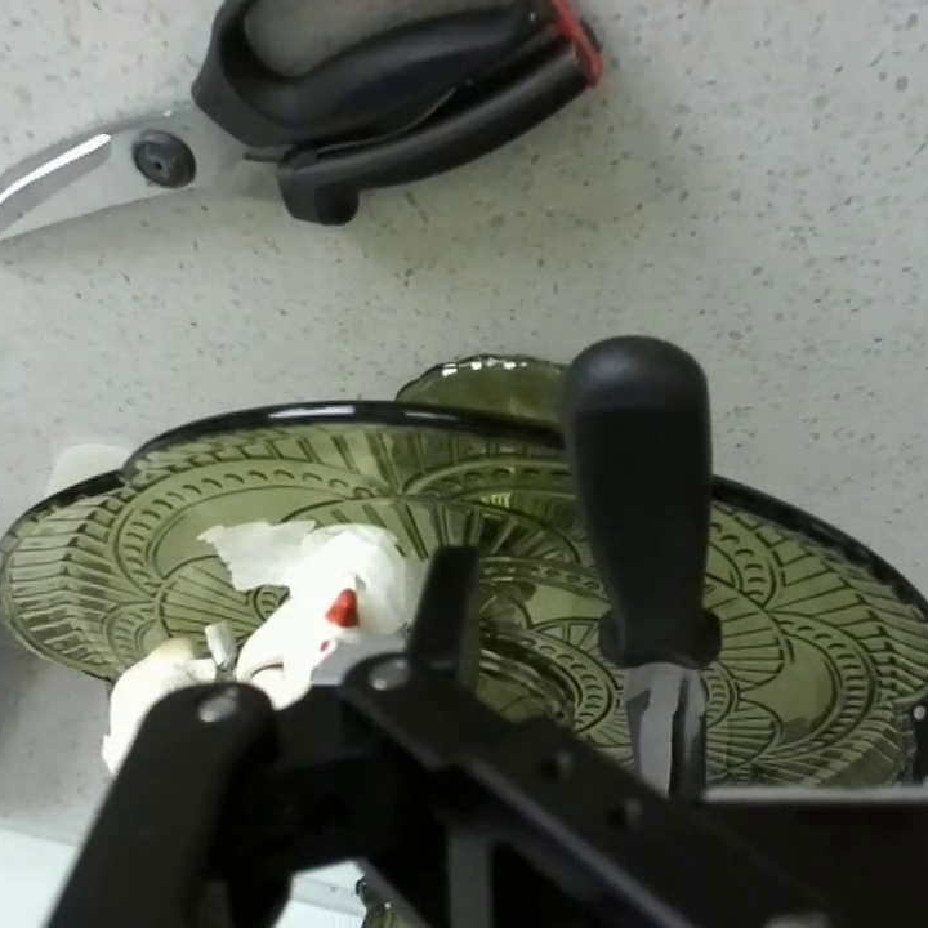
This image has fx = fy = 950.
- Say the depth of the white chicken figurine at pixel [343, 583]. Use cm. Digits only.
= 24.0
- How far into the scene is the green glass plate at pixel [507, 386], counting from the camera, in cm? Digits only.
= 36.9
